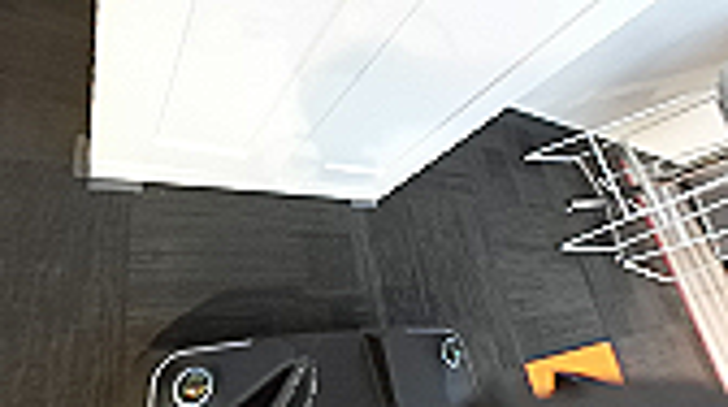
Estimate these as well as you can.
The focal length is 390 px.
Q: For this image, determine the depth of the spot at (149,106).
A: 69.1 centimetres
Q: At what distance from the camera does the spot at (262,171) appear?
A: 98.8 centimetres
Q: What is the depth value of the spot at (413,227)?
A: 133.9 centimetres
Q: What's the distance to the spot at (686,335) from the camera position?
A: 220.8 centimetres
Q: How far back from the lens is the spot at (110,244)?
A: 81.4 centimetres
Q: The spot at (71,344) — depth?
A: 71.8 centimetres
